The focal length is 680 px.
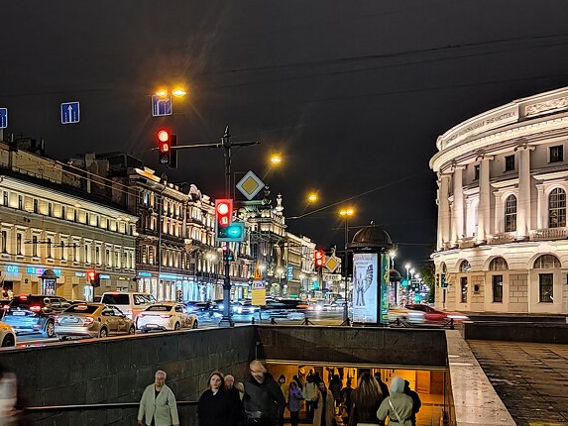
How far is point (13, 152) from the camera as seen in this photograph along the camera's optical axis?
59390mm

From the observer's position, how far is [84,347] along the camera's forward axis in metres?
13.9

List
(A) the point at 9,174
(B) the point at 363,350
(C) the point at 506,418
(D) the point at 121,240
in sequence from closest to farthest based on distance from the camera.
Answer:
(C) the point at 506,418, (B) the point at 363,350, (A) the point at 9,174, (D) the point at 121,240

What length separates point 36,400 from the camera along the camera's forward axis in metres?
11.9

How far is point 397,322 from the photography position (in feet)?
109

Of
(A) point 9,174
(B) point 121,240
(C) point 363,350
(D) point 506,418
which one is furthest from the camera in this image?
(B) point 121,240

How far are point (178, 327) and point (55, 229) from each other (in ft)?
114

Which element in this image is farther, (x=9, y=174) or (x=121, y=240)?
(x=121, y=240)

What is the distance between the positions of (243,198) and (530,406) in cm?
1530

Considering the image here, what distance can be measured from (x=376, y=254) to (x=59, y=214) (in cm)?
4156

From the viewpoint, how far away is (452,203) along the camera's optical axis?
71164 millimetres

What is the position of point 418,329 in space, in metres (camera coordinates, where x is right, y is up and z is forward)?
(5.03, -4.46, 26.25)

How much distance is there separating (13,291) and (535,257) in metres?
43.7

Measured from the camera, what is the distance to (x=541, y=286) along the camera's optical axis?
58.6 metres

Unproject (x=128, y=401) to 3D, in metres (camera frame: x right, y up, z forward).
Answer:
(-3.79, -4.62, 15.89)

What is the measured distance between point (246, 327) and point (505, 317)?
109ft

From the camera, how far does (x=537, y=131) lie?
2392 inches

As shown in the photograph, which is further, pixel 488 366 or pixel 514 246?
pixel 514 246

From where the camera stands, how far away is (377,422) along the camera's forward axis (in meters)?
11.2

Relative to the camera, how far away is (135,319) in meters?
32.7

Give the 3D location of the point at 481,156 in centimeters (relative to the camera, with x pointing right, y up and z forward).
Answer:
(1781, 503, 6599)

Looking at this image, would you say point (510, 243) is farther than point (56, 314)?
Yes

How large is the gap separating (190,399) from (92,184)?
59.2 meters
